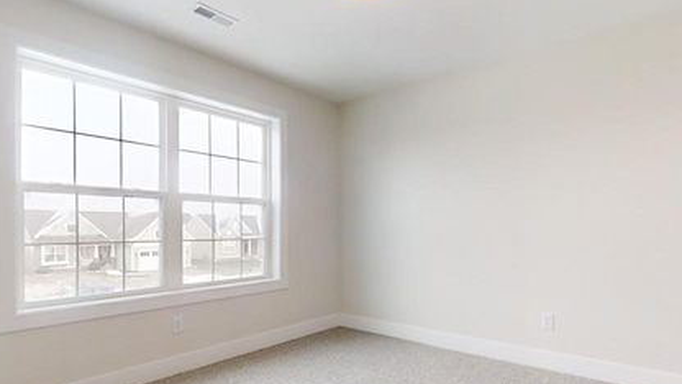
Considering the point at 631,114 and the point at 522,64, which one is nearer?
the point at 631,114

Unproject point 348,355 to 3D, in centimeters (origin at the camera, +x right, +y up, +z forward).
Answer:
(7, -144, 351)

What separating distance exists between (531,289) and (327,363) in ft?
5.89

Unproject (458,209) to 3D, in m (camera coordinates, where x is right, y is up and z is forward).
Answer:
(1.09, -0.17, 3.82)

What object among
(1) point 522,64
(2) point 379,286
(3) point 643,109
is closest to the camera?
(3) point 643,109

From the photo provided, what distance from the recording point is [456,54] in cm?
356

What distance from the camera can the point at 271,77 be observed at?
159 inches

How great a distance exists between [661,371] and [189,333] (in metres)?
3.44

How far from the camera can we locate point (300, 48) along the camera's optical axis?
3422mm

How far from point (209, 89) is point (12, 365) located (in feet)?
7.73

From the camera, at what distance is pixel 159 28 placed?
10.1ft

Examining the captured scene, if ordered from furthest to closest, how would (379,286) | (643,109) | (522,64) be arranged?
(379,286), (522,64), (643,109)

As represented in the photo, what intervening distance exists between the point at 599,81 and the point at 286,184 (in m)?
2.78

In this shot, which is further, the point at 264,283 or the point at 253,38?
the point at 264,283

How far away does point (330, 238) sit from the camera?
462cm

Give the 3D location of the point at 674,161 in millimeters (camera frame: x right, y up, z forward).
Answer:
(2243, 192, 2797)

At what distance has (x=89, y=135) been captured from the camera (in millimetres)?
2924

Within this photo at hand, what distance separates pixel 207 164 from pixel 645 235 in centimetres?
344

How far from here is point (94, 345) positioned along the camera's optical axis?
2688 millimetres

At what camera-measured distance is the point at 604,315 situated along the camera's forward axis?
2.98 metres

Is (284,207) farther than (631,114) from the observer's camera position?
Yes

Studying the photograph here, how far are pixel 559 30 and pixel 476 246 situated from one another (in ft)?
5.92

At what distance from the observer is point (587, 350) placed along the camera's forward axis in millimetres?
3016
